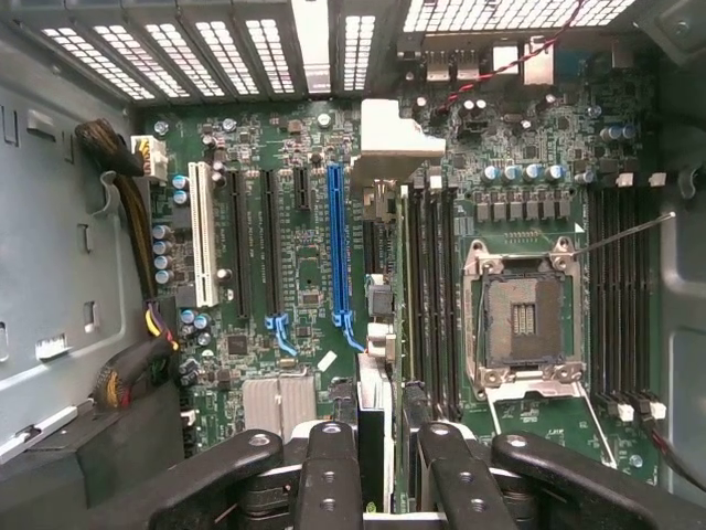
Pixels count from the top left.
> distance from camera to the spot at pixel <73, 105>?
1) 16.7 inches
2) 8.1 inches
2
> From the camera, how far is the spot at pixel <104, 423>?
1) 1.5 inches
2) 3.3 inches
3) 7.3 inches
4) 16.0 inches
3
> At what distance from the camera does the spot at pixel <34, 390> appear?
1) 6.8 inches
2) 3.1 inches
1
> Where along the depth axis is the spot at pixel <696, 367>, counting from the camera?
1) 10.1 inches
2) 6.5 inches
1
